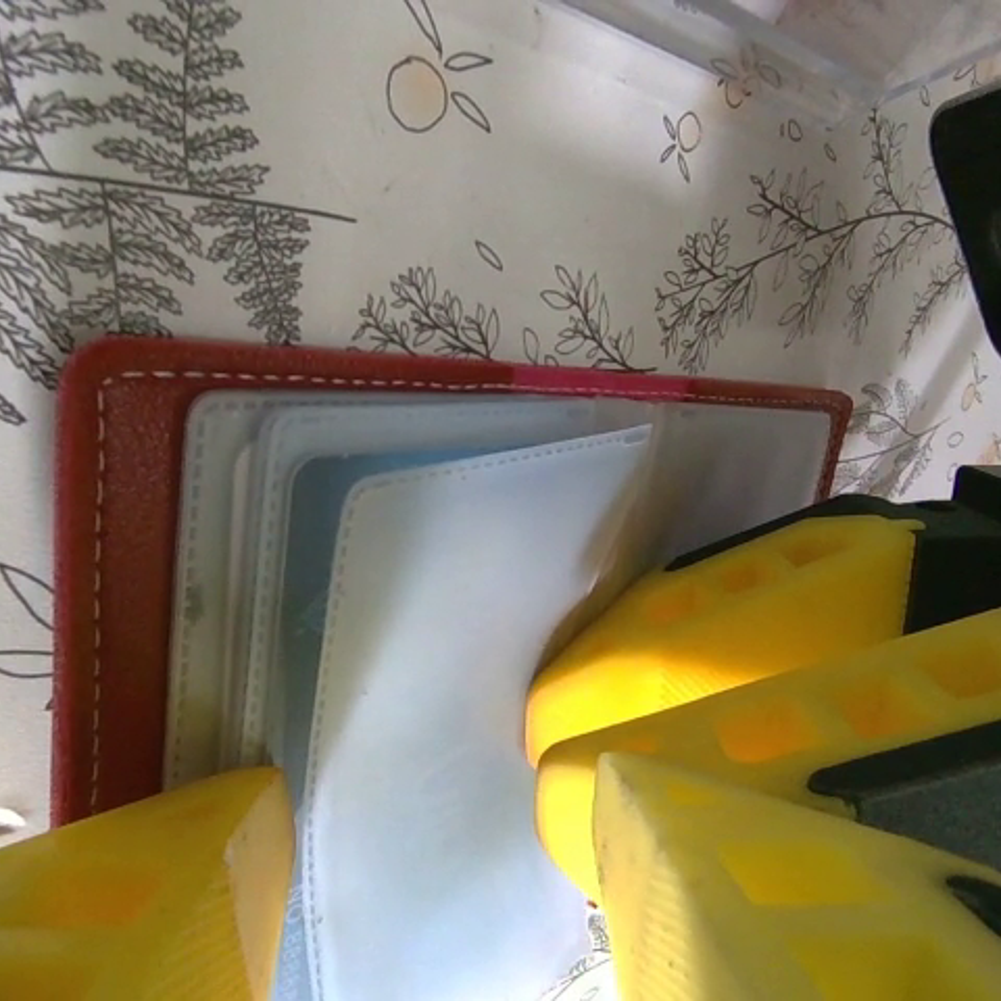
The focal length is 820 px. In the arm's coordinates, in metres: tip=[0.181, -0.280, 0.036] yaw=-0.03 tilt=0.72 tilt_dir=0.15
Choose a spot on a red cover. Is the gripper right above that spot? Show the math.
Red cover: pixel (128, 391)
Where the gripper would land: (358, 737)
Error right in the image ≈ -0.022 m
Error up in the image ≈ 0.048 m
Image right, in the arm's axes = (cos(yaw), sin(yaw)) = (cos(-0.03), sin(-0.03)) = (1.000, -0.030)
Image up, in the arm's axes = (-sin(yaw), cos(yaw)) = (0.030, 1.000)
Move = error right * image right + error up * image up = -0.022 * (1.000, -0.030) + 0.048 * (0.030, 1.000) = (-0.021, 0.049) m
Target = tip + move = (0.181, -0.280) + (-0.021, 0.049) = (0.160, -0.231) m
Distance to move = sqrt((-0.021)^2 + 0.049^2) = 0.053 m
Lined up (within 0.02 m)? 0.053 >= 0.02, so no
